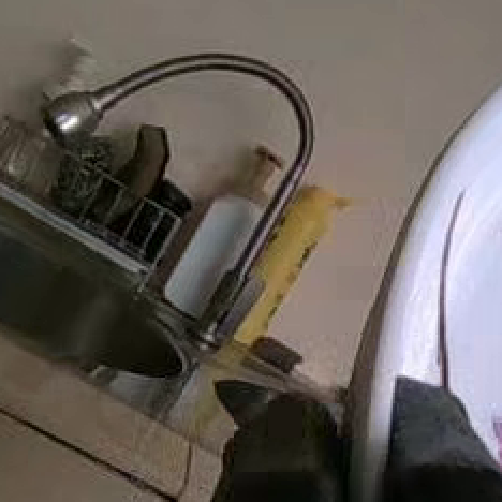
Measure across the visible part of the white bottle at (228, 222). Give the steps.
Actual size ≈ 18.6 cm
Edges: (177, 304), (273, 152)
Size in the image = sqrt((273 - 177)^2 + (304 - 152)^2) = 180 px
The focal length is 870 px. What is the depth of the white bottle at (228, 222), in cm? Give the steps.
Depth = focal length * actual size / size in the image = 870 * 18.6 / 180 = 89.9 cm
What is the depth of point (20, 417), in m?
0.39
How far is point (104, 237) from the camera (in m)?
0.88
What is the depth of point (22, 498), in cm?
39.4
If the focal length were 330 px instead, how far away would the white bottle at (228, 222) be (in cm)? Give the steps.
Depth = focal length * actual size / size in the image = 330 * 18.6 / 180 = 34.1 cm
